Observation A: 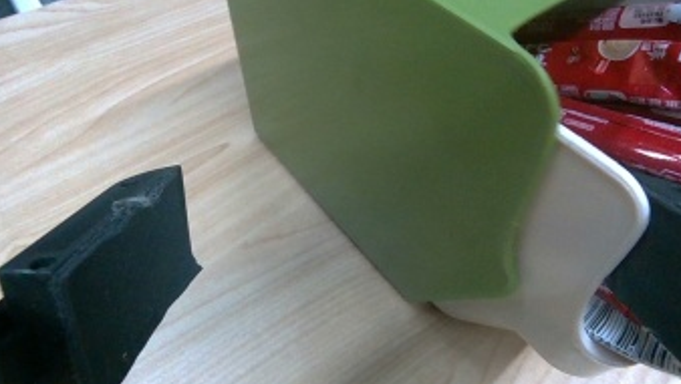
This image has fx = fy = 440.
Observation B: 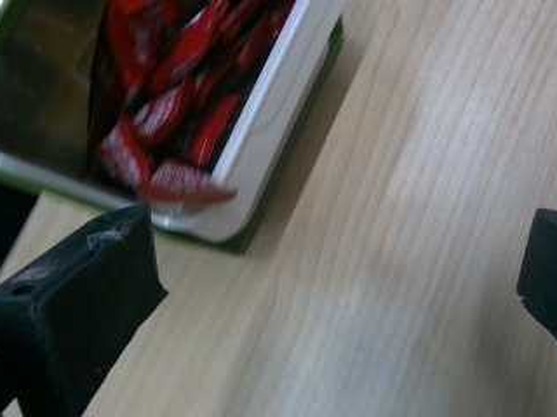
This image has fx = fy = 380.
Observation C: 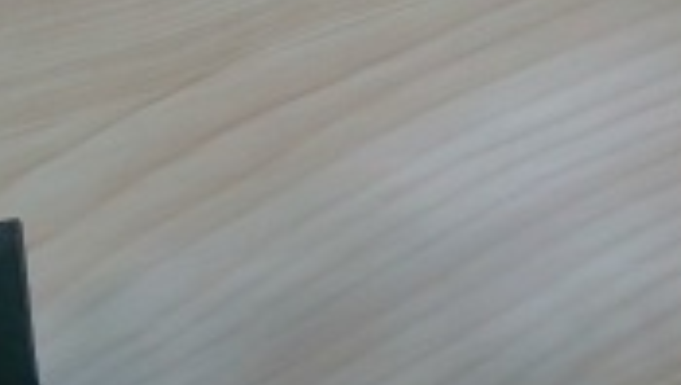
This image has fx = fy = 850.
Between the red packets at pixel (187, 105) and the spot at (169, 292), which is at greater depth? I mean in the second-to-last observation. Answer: Farther: the spot at (169, 292)
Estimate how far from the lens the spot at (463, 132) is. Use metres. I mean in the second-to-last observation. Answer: Depth: 0.15m.
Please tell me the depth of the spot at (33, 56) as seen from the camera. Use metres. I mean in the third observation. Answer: Maybe 0.16m.
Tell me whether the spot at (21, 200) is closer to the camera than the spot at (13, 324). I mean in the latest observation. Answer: No.
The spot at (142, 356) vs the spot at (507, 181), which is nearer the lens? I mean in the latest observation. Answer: The spot at (142, 356).
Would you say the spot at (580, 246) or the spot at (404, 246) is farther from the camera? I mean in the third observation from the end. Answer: The spot at (404, 246).
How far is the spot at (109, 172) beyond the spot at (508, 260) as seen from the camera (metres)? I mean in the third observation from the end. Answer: Roughly 0.11m farther from the camera.
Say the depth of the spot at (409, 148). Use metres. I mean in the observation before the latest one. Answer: I'd say 0.16m.
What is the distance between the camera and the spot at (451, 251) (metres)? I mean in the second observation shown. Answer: 0.14m from the camera.
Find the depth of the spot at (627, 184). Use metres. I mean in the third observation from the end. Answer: 0.07m or so.
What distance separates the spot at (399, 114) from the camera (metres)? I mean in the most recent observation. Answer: I'd estimate 0.16m.
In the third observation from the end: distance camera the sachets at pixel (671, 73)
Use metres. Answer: I'd say 0.13m.
